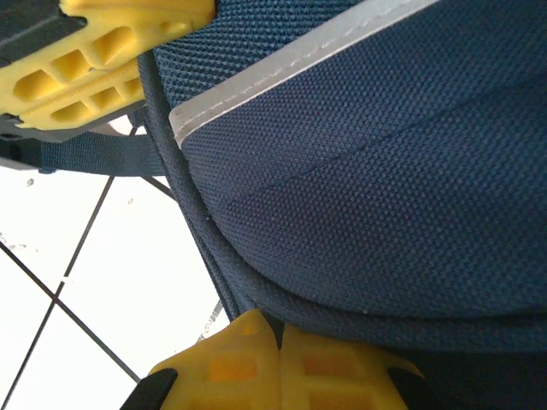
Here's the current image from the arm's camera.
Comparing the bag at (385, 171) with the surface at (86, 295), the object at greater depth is the surface at (86, 295).
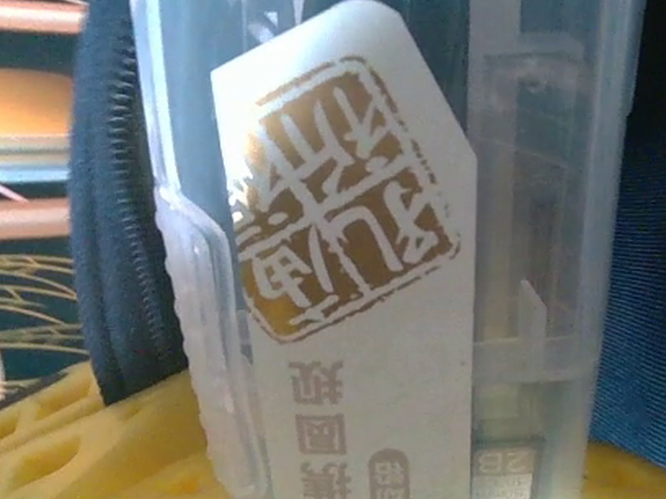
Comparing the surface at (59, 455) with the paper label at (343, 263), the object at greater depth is the surface at (59, 455).
